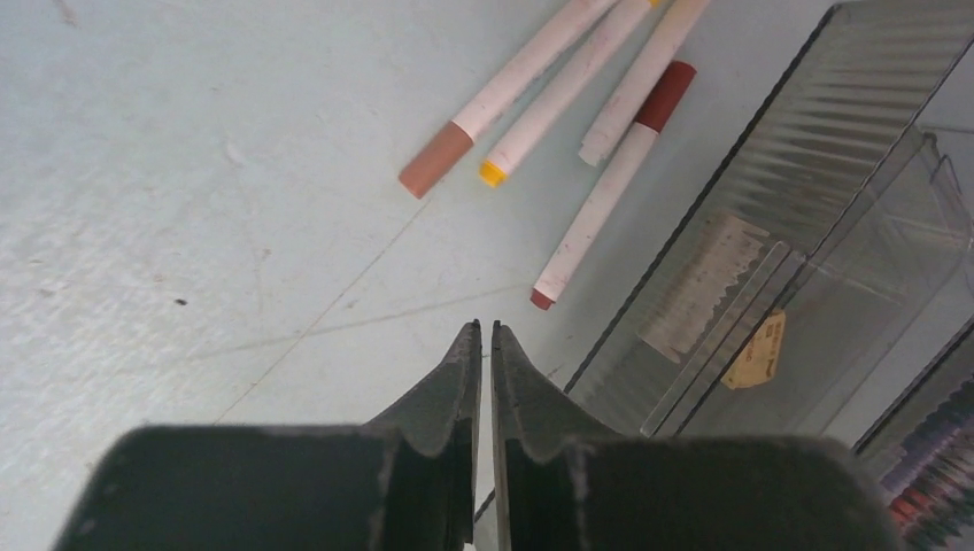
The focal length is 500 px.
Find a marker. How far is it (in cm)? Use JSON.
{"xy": [654, 114], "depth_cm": 21.1}
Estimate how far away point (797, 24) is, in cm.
23.0
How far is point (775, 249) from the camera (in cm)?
14.2
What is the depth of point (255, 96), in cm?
16.4
